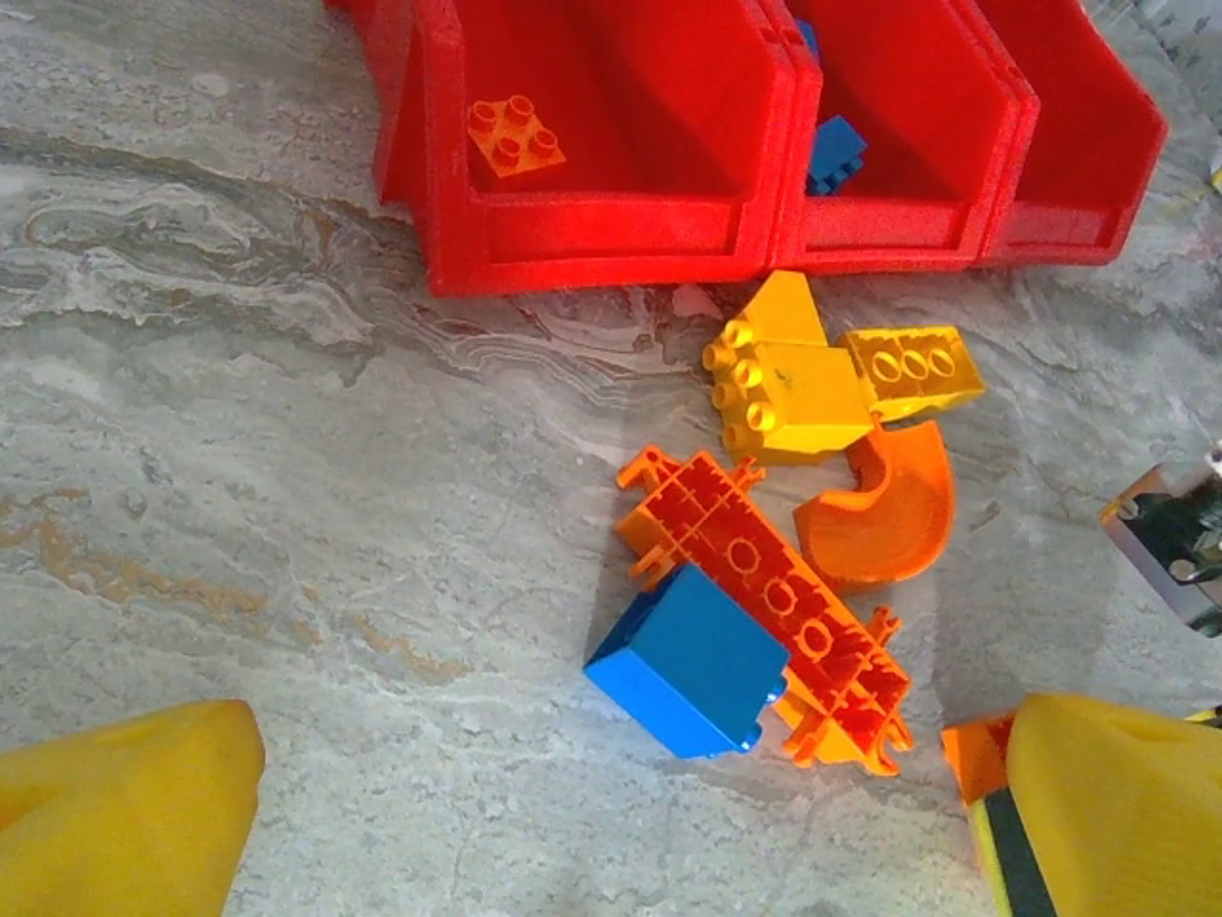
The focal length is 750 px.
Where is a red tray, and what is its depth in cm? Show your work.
Position in the image: (592, 239)
Edge pixels: (380, 147), (785, 147)
Apparent size = 785 - 380 = 405 px
Real size ≈ 12.8 cm
Distance from the camera = focal length * real size / apparent size = 750 * 12.8 / 405 = 23.7 cm
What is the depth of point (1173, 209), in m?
0.520
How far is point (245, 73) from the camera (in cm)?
24.9
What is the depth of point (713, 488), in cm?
22.9
